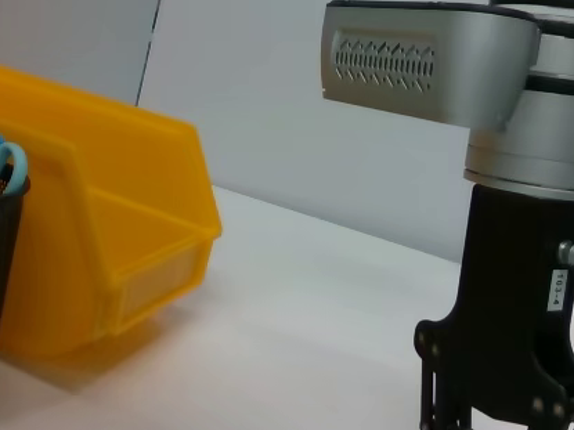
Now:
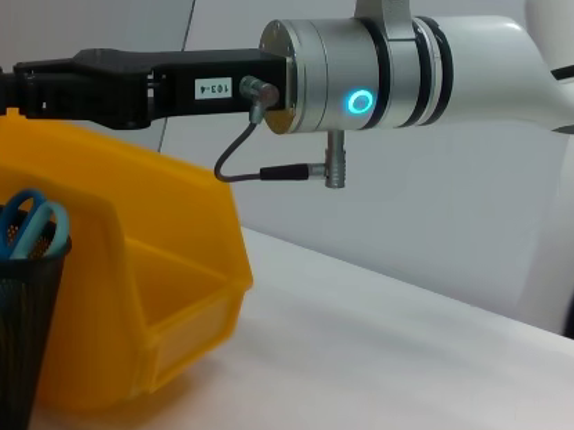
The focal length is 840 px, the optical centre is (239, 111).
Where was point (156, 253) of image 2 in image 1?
[125, 204]
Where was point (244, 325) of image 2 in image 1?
[216, 277]
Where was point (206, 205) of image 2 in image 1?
[174, 154]
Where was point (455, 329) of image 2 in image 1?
[429, 281]
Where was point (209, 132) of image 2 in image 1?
[185, 92]
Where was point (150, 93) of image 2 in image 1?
moved
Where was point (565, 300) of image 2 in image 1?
hidden
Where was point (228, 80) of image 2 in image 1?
moved
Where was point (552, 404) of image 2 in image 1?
hidden
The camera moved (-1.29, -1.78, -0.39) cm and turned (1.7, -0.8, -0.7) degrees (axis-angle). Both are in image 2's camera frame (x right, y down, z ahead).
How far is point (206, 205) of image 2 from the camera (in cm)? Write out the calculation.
Match in image 1: (174, 154)
Lens distortion: small
Without the rotation = (174, 154) rotated by (-1.7, 0.8, 0.7) degrees = (185, 178)
Shift in y = 178 - 205 = -27 px
Pixels from centre = 178 - 111 = 67 px
Depth = (focal length * move down - pixels from centre * move ahead) / shift = (840 * (-1.78) - 67 * (-0.39)) / (-27) = (-1495.2 - (-26.13)) / (-27) = -1469.07 / (-27) = 54.4 cm
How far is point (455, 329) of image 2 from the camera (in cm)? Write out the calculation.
Match in image 1: (429, 281)
Lens distortion: small
Without the rotation = (429, 281) rotated by (-1.7, 0.8, 0.7) degrees = (440, 310)
Shift in y = 310 - 329 = -19 px
Pixels from centre = 310 - 111 = 199 px
Depth = (focal length * move down - pixels from centre * move ahead) / shift = (840 * (-1.78) - 199 * (-0.39)) / (-19) = (-1495.2 - (-77.61)) / (-19) = -1417.59 / (-19) = 74.6 cm
